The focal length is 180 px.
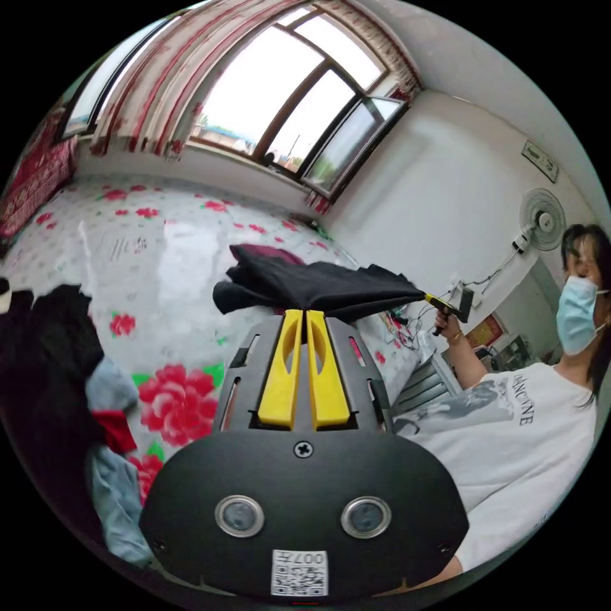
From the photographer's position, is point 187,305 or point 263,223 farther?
point 263,223

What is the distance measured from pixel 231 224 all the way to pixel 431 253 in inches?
77.53

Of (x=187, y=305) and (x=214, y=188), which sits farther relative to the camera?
(x=214, y=188)

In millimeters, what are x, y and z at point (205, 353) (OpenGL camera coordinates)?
(-325, -134, -513)

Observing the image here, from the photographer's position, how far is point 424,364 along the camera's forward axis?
1645 millimetres

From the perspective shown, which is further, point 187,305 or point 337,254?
point 337,254

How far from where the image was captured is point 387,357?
112.2 cm

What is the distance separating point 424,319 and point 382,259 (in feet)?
2.800

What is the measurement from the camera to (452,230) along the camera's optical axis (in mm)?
1389

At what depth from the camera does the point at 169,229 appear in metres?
0.802

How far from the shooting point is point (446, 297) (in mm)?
1512

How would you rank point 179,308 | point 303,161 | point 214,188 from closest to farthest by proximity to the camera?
point 179,308
point 214,188
point 303,161

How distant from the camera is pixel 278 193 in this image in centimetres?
195.5

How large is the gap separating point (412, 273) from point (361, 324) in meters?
1.106

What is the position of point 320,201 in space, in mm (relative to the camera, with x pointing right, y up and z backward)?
(179, 1481, -2147)

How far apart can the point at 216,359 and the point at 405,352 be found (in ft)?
4.535

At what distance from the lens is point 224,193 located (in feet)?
5.216

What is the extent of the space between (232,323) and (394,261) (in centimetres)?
191.6

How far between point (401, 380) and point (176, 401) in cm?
118.2

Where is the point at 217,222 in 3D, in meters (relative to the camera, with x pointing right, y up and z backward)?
(-0.666, 0.661, -1.139)

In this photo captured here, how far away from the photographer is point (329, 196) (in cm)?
191.6

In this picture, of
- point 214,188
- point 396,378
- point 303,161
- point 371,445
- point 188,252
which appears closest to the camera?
point 371,445

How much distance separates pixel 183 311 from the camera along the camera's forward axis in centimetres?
56.2
